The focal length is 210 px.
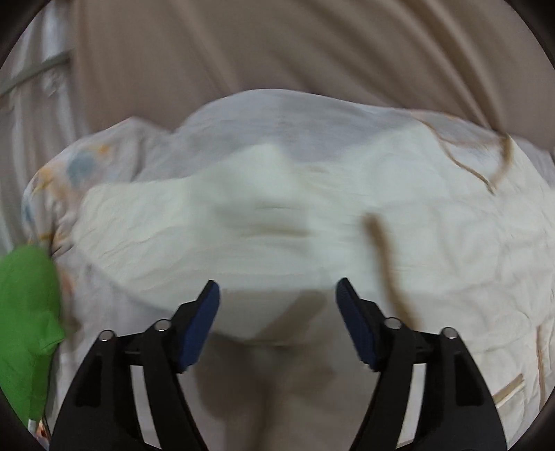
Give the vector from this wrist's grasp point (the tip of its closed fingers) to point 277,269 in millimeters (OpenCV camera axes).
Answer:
(0, 0, 41)

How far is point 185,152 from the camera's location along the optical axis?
0.318 meters

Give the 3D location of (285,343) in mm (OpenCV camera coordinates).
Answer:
(6, 83, 135)

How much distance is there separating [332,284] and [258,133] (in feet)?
0.830

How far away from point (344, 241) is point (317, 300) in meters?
0.055

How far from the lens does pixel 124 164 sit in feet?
1.109

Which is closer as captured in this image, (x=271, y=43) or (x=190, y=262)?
(x=190, y=262)

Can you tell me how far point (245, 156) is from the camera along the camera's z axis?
227mm

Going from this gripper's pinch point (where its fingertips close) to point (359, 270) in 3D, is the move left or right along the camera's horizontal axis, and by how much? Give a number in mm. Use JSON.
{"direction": "right", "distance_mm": 63}

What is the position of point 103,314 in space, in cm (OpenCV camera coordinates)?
(-20.1, 10.2, 17.0)

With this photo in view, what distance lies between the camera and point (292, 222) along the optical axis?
0.625ft

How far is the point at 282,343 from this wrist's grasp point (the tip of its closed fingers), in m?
0.049

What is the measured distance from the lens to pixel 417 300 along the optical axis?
0.125 meters

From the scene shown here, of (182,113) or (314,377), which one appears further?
(182,113)

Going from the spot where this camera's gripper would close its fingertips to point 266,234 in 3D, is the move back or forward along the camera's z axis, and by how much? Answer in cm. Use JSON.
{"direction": "forward", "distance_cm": 6.7}

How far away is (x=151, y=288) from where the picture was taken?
0.634ft

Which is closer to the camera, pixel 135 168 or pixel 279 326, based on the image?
pixel 279 326

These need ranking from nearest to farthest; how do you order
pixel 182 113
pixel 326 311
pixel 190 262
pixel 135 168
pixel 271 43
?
1. pixel 326 311
2. pixel 190 262
3. pixel 271 43
4. pixel 135 168
5. pixel 182 113

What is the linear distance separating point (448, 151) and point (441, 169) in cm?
5.1

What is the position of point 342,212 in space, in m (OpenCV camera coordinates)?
(0.059, -0.012, 0.186)

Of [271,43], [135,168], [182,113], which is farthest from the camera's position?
[182,113]

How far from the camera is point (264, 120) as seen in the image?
315mm

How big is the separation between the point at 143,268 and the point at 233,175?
15.1cm

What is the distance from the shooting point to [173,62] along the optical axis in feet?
1.007

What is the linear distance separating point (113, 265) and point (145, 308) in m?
0.095

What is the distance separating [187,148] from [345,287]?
332 millimetres

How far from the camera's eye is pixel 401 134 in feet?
0.811
